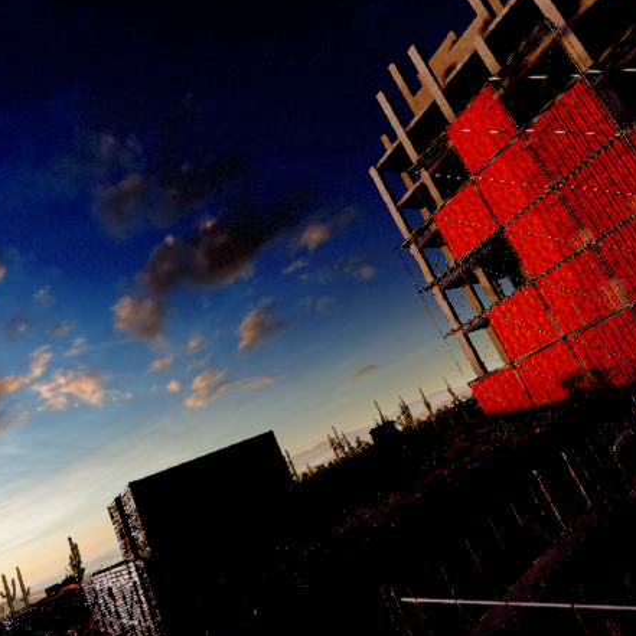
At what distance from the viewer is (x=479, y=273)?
1333 inches

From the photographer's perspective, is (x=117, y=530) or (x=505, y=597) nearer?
(x=505, y=597)

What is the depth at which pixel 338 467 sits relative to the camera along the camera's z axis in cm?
2160

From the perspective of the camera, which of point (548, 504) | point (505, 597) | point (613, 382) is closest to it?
point (505, 597)

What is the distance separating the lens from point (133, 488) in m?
16.3

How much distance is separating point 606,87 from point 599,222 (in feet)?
24.8

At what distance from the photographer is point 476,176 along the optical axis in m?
30.9

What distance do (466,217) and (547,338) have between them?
9.76 meters

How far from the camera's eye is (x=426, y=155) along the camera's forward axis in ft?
113

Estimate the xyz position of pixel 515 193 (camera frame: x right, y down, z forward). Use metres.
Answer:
(12.25, -7.60, 29.05)

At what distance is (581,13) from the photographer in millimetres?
27082

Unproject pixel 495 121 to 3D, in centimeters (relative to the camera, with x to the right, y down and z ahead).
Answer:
(1101, -1208, 2948)

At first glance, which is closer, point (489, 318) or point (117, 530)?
point (117, 530)

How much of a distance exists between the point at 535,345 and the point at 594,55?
18.7 meters

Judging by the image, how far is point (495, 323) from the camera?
31262 mm

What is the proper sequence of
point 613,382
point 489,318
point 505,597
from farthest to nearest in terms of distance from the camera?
point 489,318 > point 613,382 > point 505,597

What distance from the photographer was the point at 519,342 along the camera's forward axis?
3006cm

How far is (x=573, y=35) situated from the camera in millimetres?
27274

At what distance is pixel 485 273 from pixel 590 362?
9942 mm

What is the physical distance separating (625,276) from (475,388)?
1232 cm

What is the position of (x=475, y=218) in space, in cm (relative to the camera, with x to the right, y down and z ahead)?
(1055, -658, 3142)

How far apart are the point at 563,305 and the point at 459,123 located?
45.1ft
